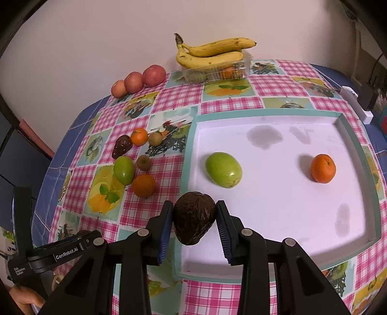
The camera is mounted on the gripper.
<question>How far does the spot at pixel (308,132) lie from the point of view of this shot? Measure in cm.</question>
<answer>19.1 cm or so.</answer>
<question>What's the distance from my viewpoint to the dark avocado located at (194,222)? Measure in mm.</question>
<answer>Roughly 102 mm.</answer>
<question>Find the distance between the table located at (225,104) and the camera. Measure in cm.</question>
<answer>Around 27.0 cm.</answer>
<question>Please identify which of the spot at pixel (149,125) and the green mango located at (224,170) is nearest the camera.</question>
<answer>Closer: the green mango located at (224,170)</answer>
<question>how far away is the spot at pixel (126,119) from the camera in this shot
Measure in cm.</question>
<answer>Estimated at 35.7 cm.</answer>
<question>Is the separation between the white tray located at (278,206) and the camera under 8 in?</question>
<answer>yes</answer>
